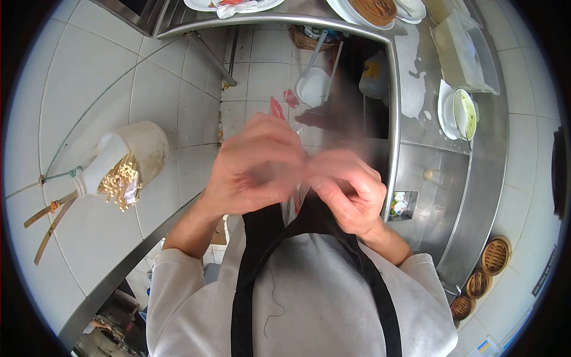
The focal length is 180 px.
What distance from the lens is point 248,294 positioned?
0.161m

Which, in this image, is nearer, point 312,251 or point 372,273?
point 372,273

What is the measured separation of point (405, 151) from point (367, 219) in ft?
2.380

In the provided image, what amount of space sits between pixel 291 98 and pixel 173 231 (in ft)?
3.747

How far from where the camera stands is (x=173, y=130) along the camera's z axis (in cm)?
62.4

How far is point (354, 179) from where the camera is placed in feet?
0.568

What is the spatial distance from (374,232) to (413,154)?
71.5 centimetres

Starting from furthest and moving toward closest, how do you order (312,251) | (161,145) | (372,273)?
(161,145)
(312,251)
(372,273)

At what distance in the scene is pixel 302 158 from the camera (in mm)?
183

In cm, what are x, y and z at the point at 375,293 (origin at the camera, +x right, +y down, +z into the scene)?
(10.2, 13.9, 16.0)

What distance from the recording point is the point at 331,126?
114.5 centimetres

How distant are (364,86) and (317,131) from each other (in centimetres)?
52.8

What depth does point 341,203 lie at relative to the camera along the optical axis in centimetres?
18.8

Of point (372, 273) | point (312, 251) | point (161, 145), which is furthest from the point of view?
point (161, 145)

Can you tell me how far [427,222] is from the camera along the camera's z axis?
2.579ft

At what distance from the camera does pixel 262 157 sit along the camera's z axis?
0.167 m

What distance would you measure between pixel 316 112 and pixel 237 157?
45.15 inches

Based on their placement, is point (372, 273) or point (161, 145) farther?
point (161, 145)

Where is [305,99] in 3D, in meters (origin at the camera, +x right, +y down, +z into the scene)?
(0.130, -0.507, 1.197)

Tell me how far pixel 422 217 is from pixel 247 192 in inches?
40.43

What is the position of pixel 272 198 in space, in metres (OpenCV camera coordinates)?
(-0.013, 0.024, 0.172)

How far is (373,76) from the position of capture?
70.7 cm
